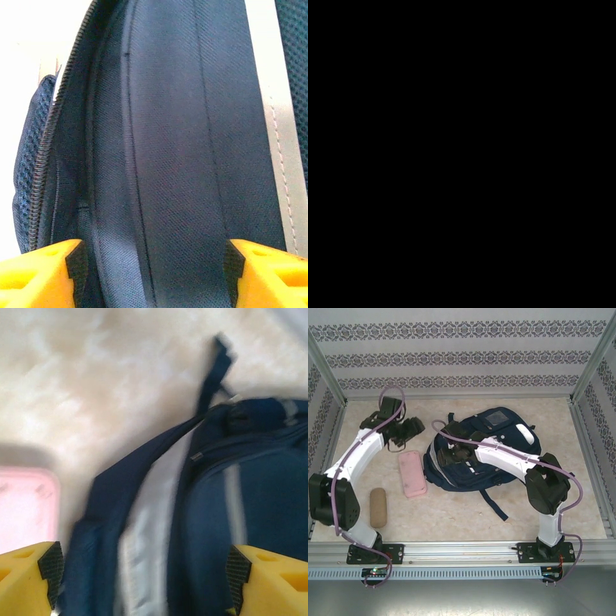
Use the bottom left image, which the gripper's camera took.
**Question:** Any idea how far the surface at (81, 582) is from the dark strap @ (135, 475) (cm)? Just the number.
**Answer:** 10.1

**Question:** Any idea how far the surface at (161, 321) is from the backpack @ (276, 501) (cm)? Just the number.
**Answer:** 23.0

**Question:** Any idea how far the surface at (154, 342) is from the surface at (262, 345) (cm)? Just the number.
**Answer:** 18.9

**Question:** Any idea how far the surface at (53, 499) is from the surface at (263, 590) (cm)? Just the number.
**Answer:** 18.2

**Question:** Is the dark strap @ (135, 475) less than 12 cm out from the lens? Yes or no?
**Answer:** no

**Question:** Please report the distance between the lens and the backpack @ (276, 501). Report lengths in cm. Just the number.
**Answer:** 25.4

